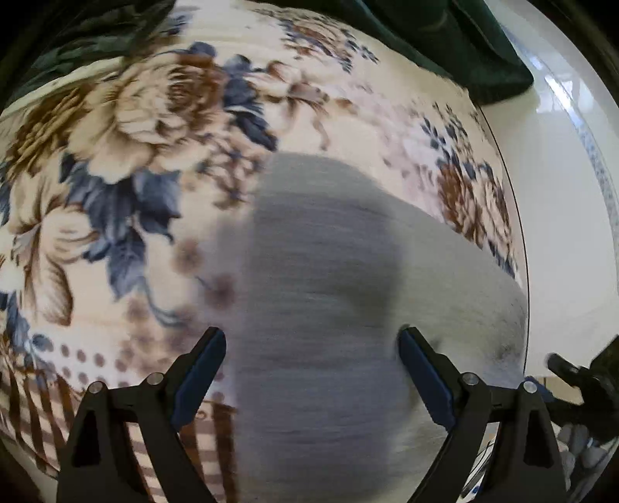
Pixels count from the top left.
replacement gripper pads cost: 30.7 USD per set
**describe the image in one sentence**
A two-jawed black gripper hovers over a grey piece of cloth lying on a cream floral fabric, with dark green cloth at the top and a shiny white surface to the right.

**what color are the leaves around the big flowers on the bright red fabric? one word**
Cream

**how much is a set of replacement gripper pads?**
30.7 USD per set

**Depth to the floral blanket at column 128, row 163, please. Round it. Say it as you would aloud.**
fifteen centimetres

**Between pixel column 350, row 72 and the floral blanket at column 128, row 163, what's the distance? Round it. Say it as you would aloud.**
thirty-two centimetres

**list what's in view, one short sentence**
Grey cloth, floral fabric, dark green cloth, a white surface and black gripper jaws.

